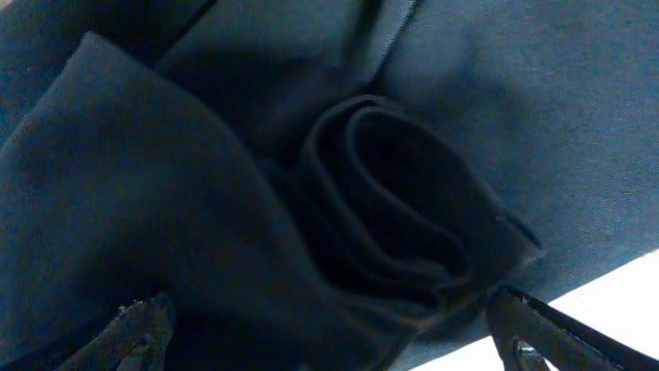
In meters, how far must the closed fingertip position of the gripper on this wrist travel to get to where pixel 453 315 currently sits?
0.043

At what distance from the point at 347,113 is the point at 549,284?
0.297ft

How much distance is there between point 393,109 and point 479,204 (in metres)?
0.040

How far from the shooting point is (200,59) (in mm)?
104

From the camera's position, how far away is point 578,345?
6.4 cm

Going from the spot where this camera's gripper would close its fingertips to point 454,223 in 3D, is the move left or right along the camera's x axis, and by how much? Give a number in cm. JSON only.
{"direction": "right", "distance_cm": 3.9}

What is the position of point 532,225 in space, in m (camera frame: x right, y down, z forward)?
(0.067, 0.013, 0.111)

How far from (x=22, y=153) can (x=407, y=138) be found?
10.8 centimetres

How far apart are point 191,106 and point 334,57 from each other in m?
0.044

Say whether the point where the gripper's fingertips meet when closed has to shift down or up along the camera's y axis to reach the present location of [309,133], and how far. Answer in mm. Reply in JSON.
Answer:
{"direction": "up", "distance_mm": 49}

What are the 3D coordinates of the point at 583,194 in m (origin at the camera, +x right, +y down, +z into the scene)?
(0.082, 0.003, 0.108)

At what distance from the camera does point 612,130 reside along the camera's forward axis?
10.4cm

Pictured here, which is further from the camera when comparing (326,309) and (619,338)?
(619,338)

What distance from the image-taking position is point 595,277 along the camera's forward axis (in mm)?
113

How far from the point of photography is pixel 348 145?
0.322 ft

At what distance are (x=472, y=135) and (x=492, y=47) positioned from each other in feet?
0.088

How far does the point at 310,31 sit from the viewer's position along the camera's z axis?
98mm

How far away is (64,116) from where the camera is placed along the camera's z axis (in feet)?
0.287

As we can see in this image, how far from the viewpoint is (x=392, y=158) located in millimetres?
106

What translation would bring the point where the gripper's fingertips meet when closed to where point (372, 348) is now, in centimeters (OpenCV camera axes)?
(1.2, 1.2, -0.1)

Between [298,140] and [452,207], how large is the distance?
0.173 ft

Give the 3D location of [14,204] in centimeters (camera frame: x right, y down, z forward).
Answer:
(-8.7, 0.5, 9.1)

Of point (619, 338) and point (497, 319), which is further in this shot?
point (619, 338)

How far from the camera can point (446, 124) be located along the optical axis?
0.106m
